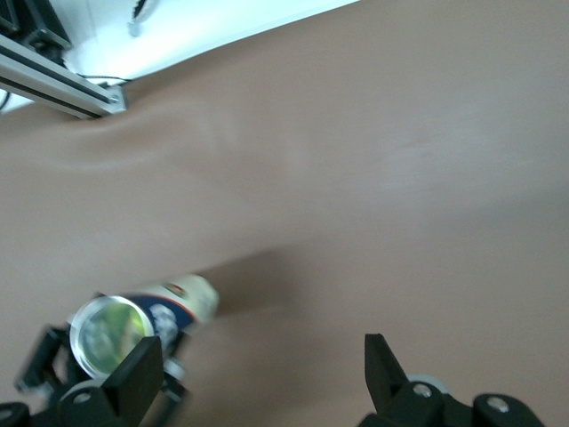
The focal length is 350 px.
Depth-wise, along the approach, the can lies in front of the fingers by 13 centimeters.
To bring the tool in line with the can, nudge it left.
